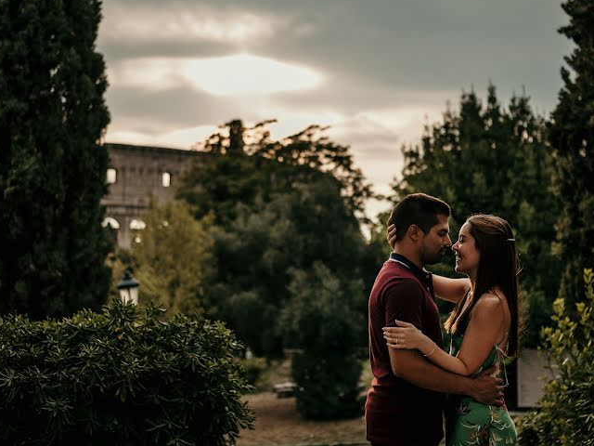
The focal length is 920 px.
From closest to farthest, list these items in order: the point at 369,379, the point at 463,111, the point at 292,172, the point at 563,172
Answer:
the point at 563,172 → the point at 463,111 → the point at 369,379 → the point at 292,172

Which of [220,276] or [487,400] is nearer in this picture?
[487,400]

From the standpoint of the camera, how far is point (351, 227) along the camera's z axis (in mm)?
29806

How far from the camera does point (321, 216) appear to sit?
29319 mm

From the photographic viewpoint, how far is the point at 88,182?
52.5ft

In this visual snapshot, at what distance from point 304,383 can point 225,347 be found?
68.6 ft

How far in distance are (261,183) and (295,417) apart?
21.2 metres

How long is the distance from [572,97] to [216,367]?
9108mm

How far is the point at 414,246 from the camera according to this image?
5.24 meters

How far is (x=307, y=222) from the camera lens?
29.4 m

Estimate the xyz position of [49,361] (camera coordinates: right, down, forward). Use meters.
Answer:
(-1.74, 0.97, 6.52)

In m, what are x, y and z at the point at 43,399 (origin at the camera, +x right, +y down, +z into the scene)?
(-1.72, 1.19, 6.29)

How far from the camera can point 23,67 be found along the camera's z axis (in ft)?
51.0

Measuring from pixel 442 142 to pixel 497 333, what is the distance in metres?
23.1

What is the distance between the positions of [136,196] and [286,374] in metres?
32.4

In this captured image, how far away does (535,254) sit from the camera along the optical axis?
22.8 m

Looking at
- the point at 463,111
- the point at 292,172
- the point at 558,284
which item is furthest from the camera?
the point at 292,172

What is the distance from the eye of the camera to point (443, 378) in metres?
4.92

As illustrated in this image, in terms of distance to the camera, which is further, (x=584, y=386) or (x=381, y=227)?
(x=381, y=227)

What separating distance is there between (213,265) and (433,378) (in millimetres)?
27183

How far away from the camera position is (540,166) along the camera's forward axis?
24.4 meters

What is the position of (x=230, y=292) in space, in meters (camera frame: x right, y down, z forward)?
(-2.19, 2.28, 30.46)
